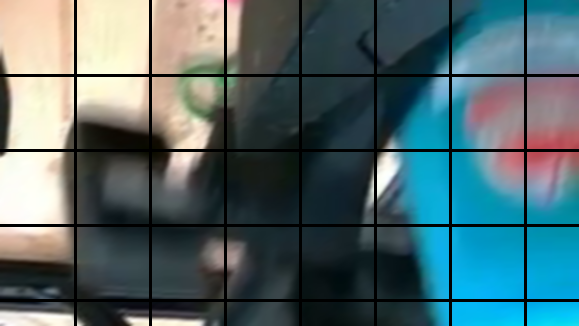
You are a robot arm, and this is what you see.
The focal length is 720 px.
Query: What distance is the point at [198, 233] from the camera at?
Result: approximately 0.171 m
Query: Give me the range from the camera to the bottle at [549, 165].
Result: approximately 0.149 m
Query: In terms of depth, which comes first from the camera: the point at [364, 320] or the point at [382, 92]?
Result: the point at [382, 92]
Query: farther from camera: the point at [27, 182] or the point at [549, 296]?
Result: the point at [27, 182]
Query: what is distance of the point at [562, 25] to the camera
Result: approximately 0.163 m
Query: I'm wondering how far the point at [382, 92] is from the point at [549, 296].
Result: approximately 0.061 m
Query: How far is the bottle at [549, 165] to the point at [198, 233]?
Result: approximately 0.077 m
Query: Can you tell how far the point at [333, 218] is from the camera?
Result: approximately 0.179 m
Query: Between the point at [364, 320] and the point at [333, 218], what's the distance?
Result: approximately 0.040 m
